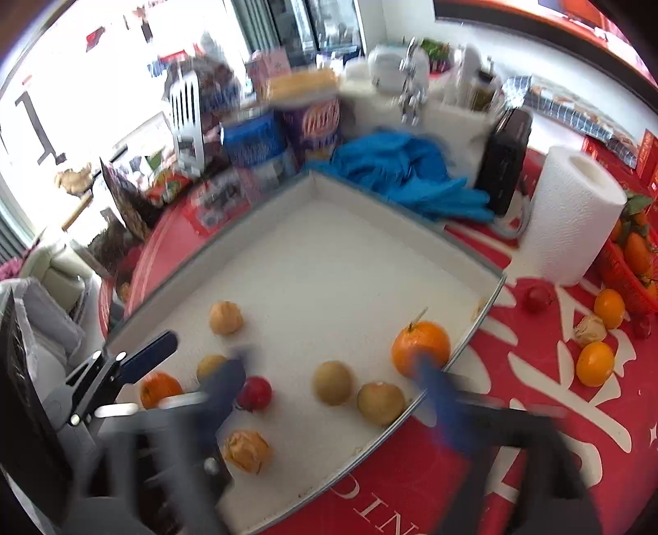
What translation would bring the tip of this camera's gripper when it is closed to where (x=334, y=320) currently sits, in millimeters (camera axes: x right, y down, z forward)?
(1, -8, 54)

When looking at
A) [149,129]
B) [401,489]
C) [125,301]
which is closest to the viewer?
[401,489]

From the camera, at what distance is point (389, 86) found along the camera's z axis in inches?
7.26

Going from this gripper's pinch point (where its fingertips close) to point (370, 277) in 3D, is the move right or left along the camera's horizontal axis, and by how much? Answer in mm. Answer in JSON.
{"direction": "right", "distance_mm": 30}

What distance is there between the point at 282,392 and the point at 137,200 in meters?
0.388

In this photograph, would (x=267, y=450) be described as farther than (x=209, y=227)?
No

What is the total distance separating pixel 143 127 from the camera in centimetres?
175.8

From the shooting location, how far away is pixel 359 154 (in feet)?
0.770

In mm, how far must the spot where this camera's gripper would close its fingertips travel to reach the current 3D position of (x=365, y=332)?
50

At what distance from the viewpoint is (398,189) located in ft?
0.717

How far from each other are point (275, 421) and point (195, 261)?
0.508 feet

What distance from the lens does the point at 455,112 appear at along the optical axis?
16.4cm

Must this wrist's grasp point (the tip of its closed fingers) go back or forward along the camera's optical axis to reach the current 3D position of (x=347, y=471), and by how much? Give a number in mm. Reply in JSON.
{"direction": "back", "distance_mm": 31}

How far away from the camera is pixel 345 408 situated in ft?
0.480

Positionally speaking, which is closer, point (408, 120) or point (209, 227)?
point (408, 120)

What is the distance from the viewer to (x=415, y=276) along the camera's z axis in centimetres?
19.1

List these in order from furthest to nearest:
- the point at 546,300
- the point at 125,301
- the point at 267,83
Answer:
1. the point at 125,301
2. the point at 267,83
3. the point at 546,300

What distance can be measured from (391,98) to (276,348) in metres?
0.246

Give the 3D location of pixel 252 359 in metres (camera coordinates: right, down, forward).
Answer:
(-0.059, 0.058, 0.176)

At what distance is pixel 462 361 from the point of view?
150 mm

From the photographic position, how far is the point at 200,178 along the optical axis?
14.14 inches

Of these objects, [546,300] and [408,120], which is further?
[408,120]

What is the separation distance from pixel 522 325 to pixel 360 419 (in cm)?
13.9

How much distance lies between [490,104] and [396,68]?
0.092m

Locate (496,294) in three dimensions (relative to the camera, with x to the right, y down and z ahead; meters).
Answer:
(0.103, 0.008, 0.135)

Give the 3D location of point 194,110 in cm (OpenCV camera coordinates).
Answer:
(-16.0, -19.9, 21.4)

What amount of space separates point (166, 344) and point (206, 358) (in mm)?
33
